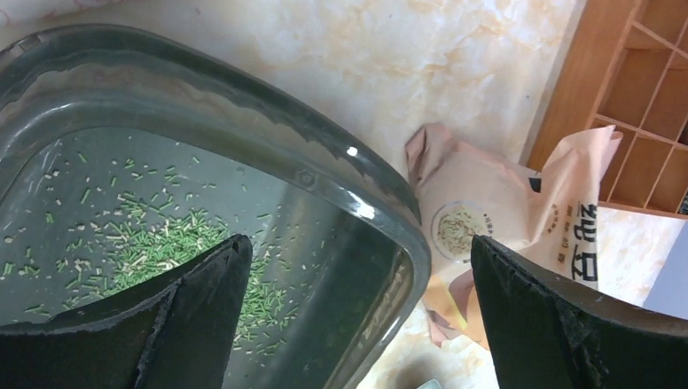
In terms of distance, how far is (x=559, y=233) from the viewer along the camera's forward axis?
269 mm

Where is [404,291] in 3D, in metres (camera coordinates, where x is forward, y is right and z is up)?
(0.235, 0.038, -0.060)

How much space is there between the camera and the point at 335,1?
0.271 m

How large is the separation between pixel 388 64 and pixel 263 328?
0.803 ft

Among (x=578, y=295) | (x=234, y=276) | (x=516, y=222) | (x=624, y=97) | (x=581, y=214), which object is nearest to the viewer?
(x=578, y=295)

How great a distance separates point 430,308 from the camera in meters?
0.372

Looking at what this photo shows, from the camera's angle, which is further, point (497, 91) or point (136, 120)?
point (497, 91)

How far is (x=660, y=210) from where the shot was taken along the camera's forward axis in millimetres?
473

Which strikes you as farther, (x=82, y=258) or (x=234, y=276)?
(x=82, y=258)

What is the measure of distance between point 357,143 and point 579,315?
176 millimetres

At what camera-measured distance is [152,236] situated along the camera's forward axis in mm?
270

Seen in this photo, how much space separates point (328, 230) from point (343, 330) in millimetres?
82

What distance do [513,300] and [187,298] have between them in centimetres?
8.8

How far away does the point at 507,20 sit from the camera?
1.093ft

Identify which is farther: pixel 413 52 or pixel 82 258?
pixel 413 52

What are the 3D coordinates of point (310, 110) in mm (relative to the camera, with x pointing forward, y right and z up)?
(222, -19, 48)

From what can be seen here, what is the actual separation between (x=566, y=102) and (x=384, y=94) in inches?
7.83

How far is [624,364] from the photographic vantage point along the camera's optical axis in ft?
0.200

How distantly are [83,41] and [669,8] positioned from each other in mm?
503

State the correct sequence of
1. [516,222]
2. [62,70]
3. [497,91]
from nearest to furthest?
[62,70], [516,222], [497,91]

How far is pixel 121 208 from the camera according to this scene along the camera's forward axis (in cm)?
25.7

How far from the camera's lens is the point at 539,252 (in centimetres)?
28.7

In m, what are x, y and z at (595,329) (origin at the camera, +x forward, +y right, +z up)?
(0.069, 0.047, -0.025)
